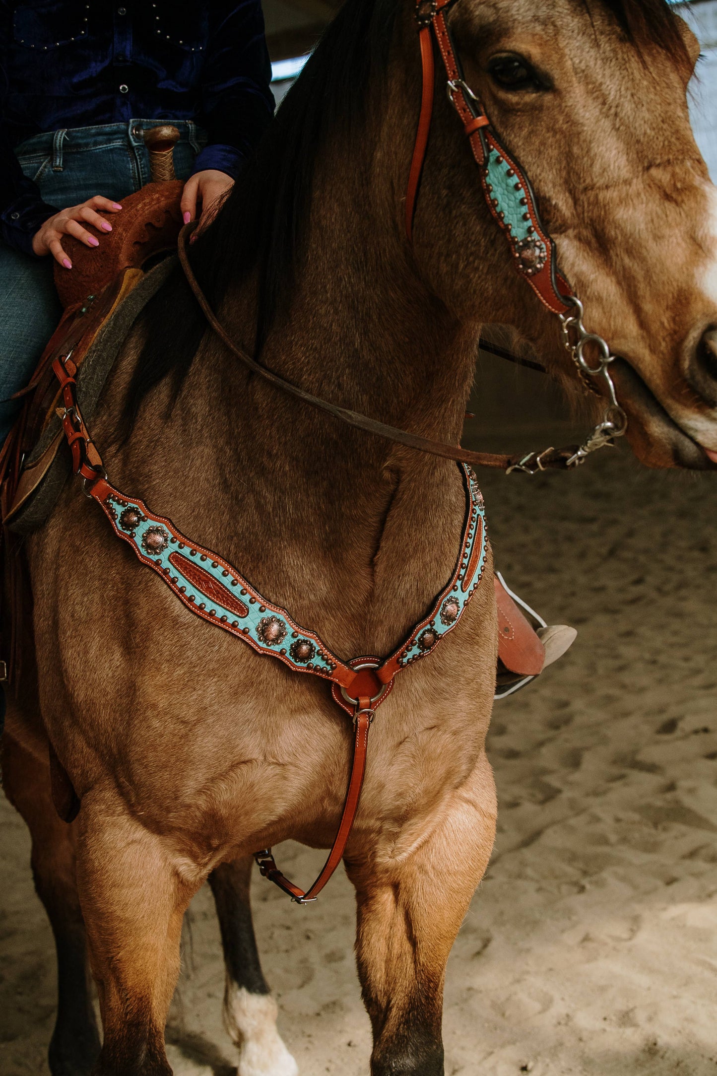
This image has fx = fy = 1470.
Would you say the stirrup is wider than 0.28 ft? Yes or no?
yes
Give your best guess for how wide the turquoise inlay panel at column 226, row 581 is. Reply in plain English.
The breadth of the turquoise inlay panel at column 226, row 581 is about 0.2 ft.
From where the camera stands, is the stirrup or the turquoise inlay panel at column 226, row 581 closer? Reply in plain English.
From the camera's viewpoint, the closer of the stirrup and the turquoise inlay panel at column 226, row 581 is the turquoise inlay panel.
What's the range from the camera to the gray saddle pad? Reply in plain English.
The gray saddle pad lies at roughly 6.0 ft from the camera.
